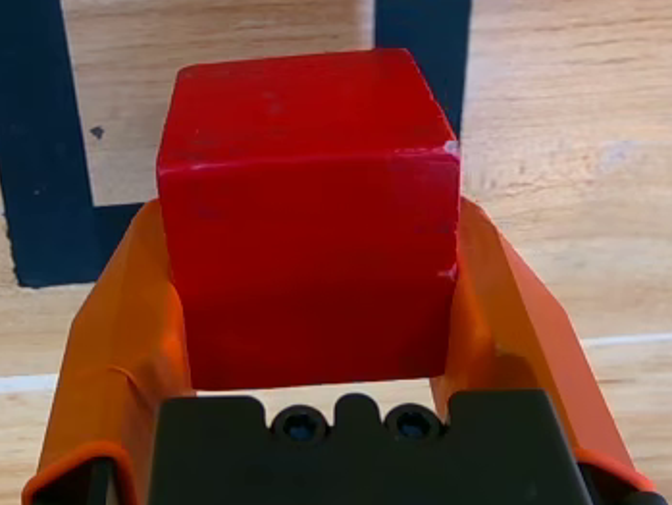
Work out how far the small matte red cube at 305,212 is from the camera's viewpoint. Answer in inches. 4.0in from the camera.
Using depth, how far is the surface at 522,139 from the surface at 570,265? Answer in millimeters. Just about 37mm.
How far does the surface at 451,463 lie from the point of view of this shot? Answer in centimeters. Somewhere near 7.4cm.
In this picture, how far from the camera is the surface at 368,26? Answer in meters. About 0.152m from the camera.
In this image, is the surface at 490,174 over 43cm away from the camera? No.
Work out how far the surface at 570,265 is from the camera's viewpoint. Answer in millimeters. The depth is 190mm.
